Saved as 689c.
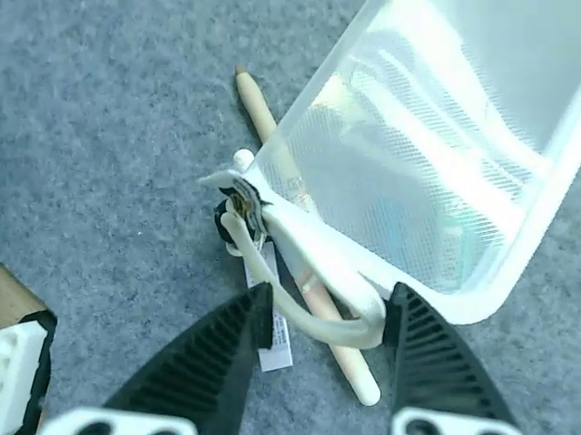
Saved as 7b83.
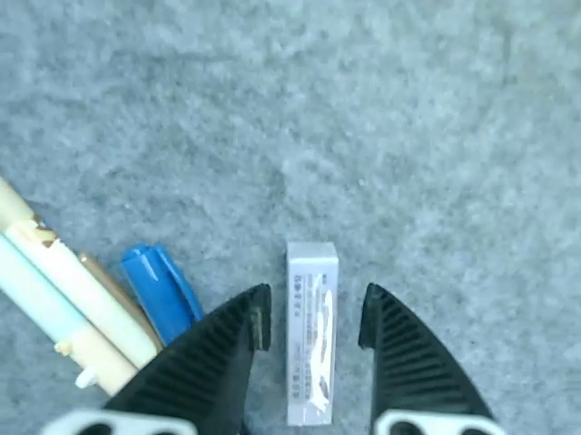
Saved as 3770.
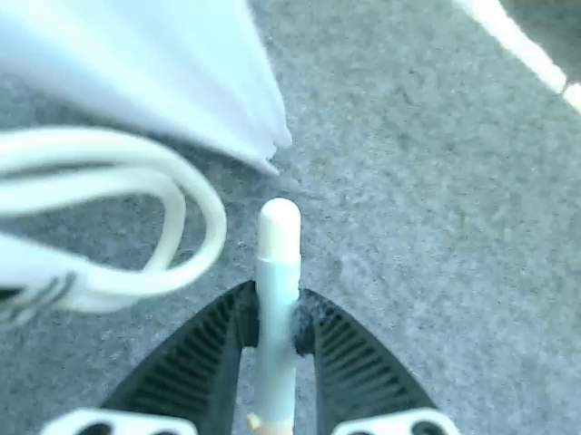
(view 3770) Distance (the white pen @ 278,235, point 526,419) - 19 cm
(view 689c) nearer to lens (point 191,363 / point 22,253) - point 191,363
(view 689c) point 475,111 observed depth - 22 cm
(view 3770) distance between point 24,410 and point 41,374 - 2 cm
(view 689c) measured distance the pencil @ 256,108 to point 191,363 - 15 cm
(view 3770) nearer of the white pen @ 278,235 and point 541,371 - the white pen @ 278,235
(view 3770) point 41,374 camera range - 19 cm
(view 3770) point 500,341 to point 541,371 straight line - 3 cm
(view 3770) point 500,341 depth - 22 cm
